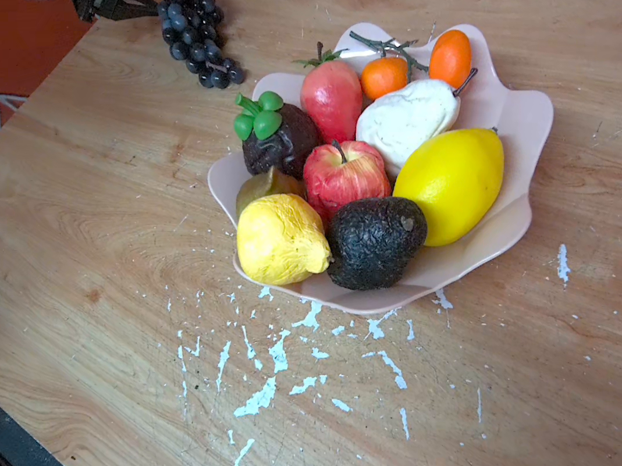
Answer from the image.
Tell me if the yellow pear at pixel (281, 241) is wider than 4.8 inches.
No

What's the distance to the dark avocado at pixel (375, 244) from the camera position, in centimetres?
Around 22.8 centimetres.

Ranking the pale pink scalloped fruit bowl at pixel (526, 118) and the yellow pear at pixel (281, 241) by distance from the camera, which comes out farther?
It would be the pale pink scalloped fruit bowl.

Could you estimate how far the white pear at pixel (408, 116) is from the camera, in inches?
About 11.4 inches from the camera.

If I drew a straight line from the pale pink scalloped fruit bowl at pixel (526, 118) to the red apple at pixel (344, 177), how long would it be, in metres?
Close to 0.134 metres.

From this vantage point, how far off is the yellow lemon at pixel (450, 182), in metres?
Its depth is about 0.254 metres.

